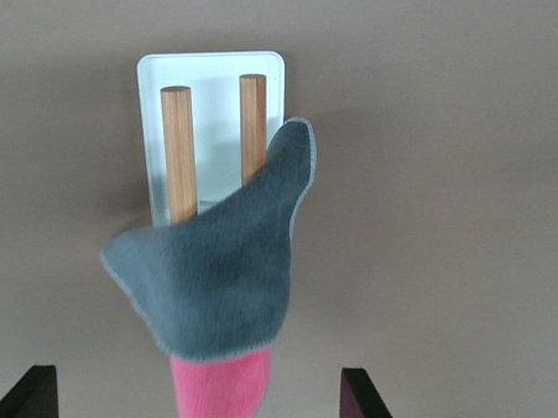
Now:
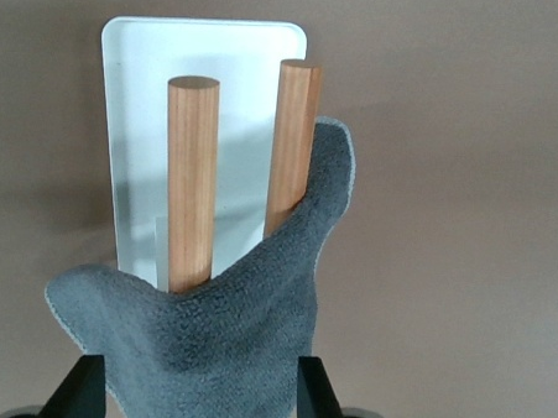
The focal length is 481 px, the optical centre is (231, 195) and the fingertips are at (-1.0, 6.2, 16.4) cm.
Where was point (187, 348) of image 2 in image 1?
[181, 260]
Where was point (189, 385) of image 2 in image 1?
[185, 290]
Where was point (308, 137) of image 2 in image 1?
[261, 125]
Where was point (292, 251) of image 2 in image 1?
[252, 200]
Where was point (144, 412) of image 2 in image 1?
[160, 318]
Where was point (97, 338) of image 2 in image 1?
[134, 276]
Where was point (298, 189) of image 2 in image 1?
[259, 161]
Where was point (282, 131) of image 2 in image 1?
[244, 122]
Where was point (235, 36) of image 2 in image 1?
[231, 63]
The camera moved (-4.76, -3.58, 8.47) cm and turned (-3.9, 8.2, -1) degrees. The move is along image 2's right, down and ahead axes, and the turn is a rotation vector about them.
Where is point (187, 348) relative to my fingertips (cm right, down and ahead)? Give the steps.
In image 1: (181, 260)
Lens distortion: small
Corrected for the turn = (181, 260) rotated by (3.9, -8.2, 1) degrees = (110, 227)
Shift in y = 227 - 348 = -121 px
Pixels from centre = 227 - 195 = 32 px
Depth = (focal length * move down - pixels from centre * move ahead) / shift = (481 * (-3.58) - 32 * 8.47) / (-121) = (-1721.98 - 271.04) / (-121) = -1993.02 / (-121) = 16.5 cm
Right of the camera = (x - centre x) * depth / focal length = (187 - 231) * 16.5 / 481 = -1.5 cm
Down from the camera = (y - centre y) * depth / focal length = (348 - 195) * 16.5 / 481 = 5.2 cm
From the fingertips = (right, down, depth) - fingertips = (-1.5, 5.2, 16.5) - (-1.0, 6.2, 16.4) = (-0.5, -1.0, 0.1) cm
Between the fingers? maybe
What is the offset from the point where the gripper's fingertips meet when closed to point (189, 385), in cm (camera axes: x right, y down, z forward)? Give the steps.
In image 1: (185, 290)
Lens distortion: small
Corrected for the turn = (185, 290) rotated by (3.9, -8.2, 1) degrees = (114, 257)
Shift in y = 257 - 385 = -128 px
Pixels from centre = 257 - 195 = 62 px
Depth = (focal length * move down - pixels from centre * move ahead) / shift = (481 * (-3.58) - 62 * 8.47) / (-128) = (-1721.98 - 525.14) / (-128) = -2247.12 / (-128) = 17.6 cm
Right of the camera = (x - centre x) * depth / focal length = (189 - 231) * 17.6 / 481 = -1.5 cm
Down from the camera = (y - centre y) * depth / focal length = (385 - 195) * 17.6 / 481 = 7.0 cm
From the fingertips = (right, down, depth) - fingertips = (-1.5, 7.0, 17.6) - (-1.0, 6.2, 16.4) = (-0.5, 0.8, 1.2) cm
Between the fingers? maybe
